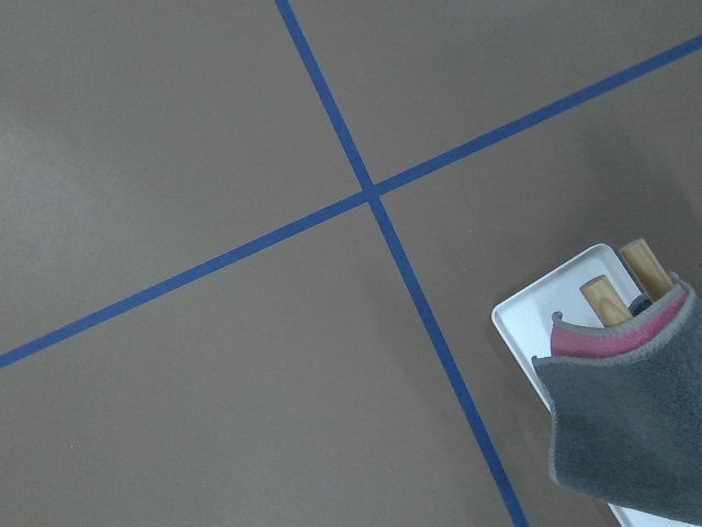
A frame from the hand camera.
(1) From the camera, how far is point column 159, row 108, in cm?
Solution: I'd say 42 centimetres.
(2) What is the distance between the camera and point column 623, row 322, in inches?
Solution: Point column 623, row 322 sits about 10 inches away.
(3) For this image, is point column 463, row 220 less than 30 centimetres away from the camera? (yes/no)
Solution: No
